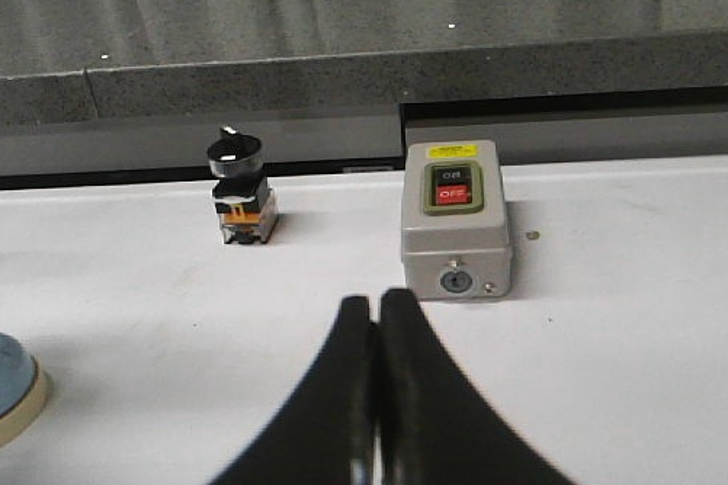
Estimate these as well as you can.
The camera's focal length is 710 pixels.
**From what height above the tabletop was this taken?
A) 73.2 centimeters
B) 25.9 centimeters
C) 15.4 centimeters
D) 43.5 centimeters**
B)

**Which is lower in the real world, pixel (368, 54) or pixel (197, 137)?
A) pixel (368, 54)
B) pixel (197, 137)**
B)

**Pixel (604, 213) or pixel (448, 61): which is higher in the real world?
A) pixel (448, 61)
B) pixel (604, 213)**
A)

